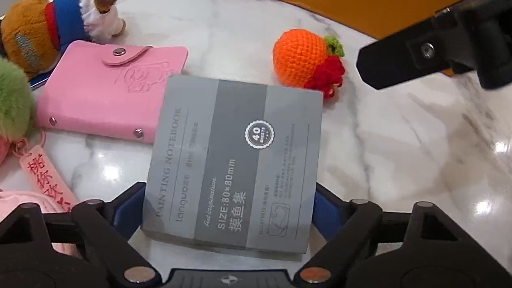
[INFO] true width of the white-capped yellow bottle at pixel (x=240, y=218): white-capped yellow bottle not visible
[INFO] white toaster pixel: not in this picture
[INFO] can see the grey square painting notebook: yes
